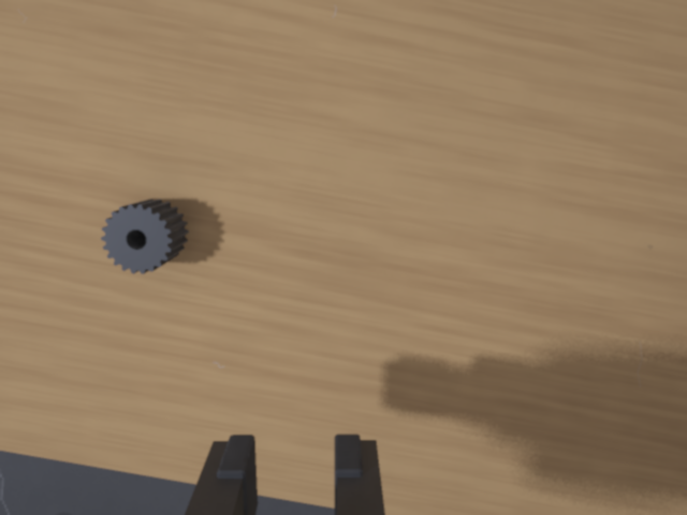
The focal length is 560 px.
Estimate how far the surface at (468, 462) lies from the surface at (520, 71) in the physical scene. Answer in mm.

126

What's the depth of the surface at (543, 182) in this frame? Answer in mm.

170

Where along the depth axis is the gear at (157, 230), counting from the camera? Answer in mm.

157

Which is further off, the surface at (520, 71) or the surface at (566, 513)?

surface at (566, 513)

Guess how far the surface at (586, 165) is from the lens. Answer in mm.

169

